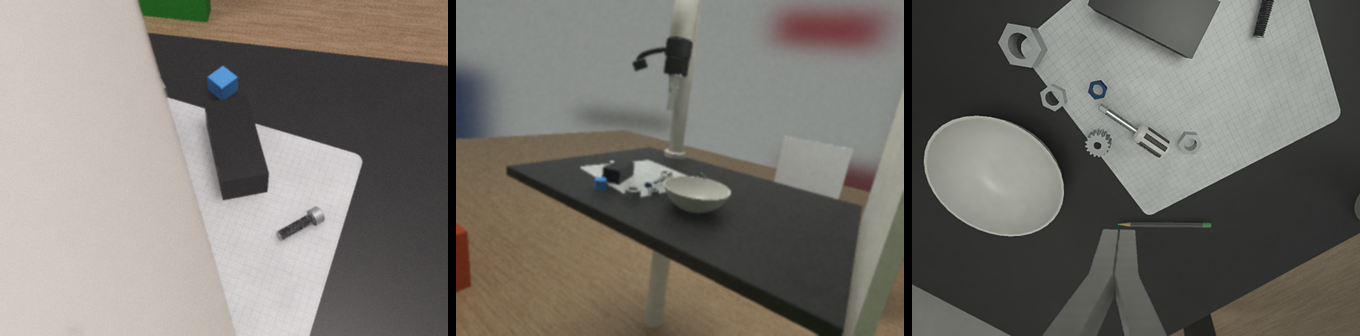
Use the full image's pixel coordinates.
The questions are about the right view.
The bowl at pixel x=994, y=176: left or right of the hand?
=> left
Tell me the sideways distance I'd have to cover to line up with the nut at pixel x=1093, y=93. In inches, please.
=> left 1.8 in
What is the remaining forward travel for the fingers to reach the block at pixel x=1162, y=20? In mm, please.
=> 173 mm
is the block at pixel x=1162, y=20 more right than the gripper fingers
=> yes
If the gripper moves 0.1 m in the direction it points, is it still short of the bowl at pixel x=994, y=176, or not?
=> yes
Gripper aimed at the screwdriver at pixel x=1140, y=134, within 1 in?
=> yes
